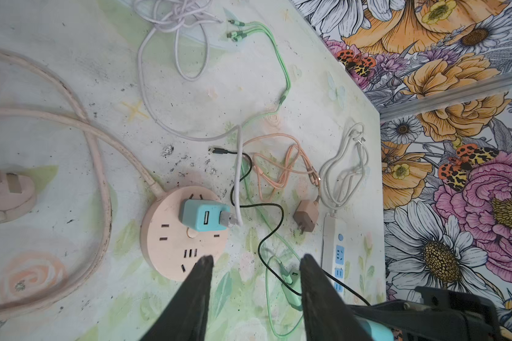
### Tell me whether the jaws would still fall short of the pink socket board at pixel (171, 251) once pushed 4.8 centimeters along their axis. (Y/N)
Y

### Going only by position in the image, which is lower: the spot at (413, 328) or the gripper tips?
The spot at (413, 328)

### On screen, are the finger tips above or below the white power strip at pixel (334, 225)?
Below

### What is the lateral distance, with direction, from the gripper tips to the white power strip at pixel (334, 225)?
Right by 17.6 centimeters

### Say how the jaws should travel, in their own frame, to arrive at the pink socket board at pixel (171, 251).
Left by 9.3 centimeters, then down by 10.9 centimeters, then forward by 9.8 centimeters

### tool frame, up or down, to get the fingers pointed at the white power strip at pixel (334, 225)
Down

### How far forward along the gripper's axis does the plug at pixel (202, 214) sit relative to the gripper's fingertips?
Approximately 10.0 centimeters

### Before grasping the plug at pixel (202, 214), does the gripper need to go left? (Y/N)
Y

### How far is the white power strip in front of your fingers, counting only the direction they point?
Approximately 27.3 centimeters

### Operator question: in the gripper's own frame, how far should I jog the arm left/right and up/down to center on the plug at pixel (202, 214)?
Left by 5.4 centimeters, then down by 6.0 centimeters

